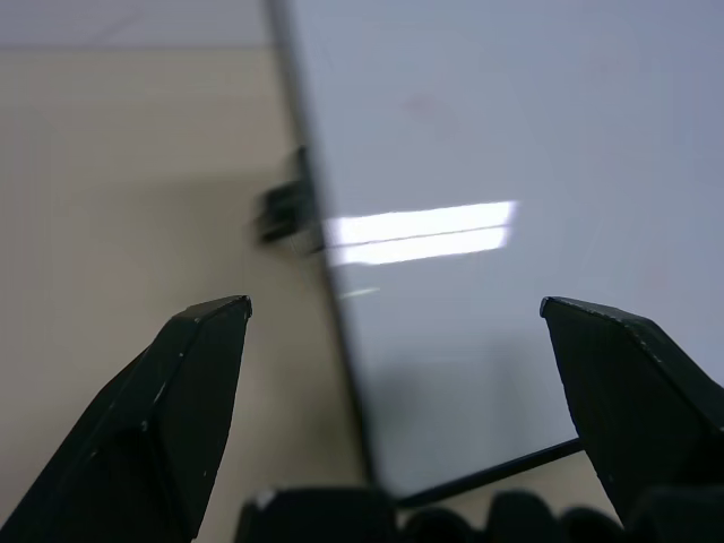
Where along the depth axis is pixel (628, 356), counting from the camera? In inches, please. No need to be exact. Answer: Around 3 inches.
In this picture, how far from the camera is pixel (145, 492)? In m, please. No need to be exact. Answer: Pixel (145, 492) sits about 0.06 meters away.
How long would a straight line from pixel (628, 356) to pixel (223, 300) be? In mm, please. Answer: My estimate is 83 millimeters.
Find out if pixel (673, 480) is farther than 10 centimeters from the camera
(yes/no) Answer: No
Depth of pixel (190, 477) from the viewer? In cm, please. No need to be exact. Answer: It's about 7 centimeters away.
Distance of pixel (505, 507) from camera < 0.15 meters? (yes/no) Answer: Yes
